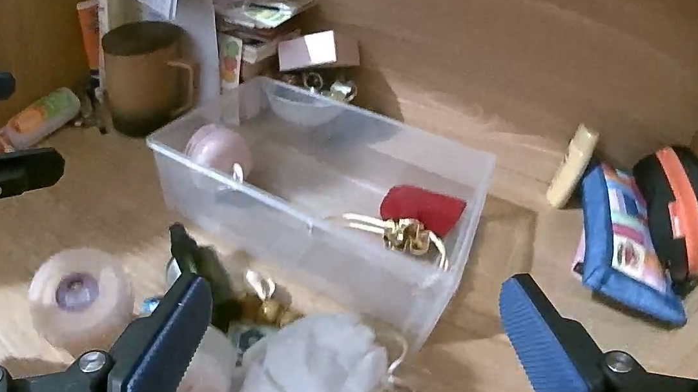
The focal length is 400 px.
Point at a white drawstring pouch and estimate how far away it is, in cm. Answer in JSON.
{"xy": [314, 390], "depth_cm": 16.9}
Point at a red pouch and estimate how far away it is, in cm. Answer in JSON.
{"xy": [421, 203], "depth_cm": 35.9}
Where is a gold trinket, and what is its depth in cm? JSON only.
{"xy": [405, 236], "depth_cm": 31.8}
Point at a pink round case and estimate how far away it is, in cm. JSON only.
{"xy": [217, 146], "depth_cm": 32.5}
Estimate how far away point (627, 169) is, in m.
0.41
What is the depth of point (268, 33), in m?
0.41
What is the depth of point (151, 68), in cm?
37.2
